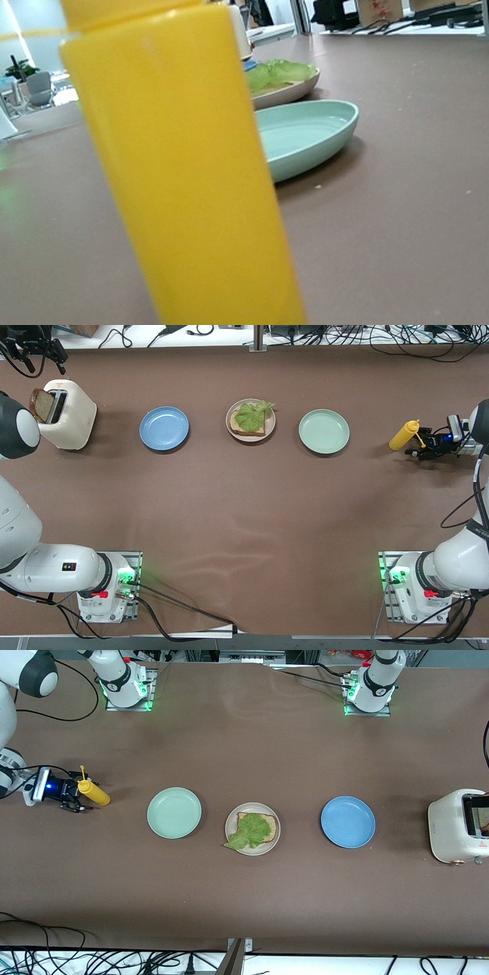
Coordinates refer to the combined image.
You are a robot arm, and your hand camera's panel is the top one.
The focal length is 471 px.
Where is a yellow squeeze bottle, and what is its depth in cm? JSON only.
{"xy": [181, 182], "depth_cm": 11.9}
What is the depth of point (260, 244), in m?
0.131
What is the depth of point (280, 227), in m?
0.141
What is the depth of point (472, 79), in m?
0.529
